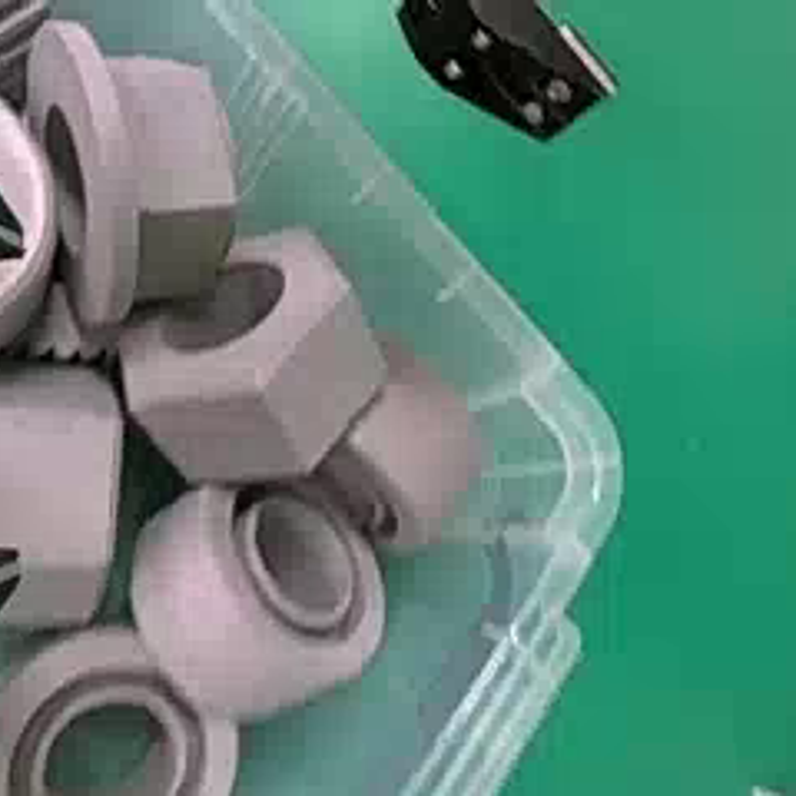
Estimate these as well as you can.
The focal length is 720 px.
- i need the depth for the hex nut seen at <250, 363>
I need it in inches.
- 9.1 inches
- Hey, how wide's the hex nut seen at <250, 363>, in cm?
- 8.7 centimeters
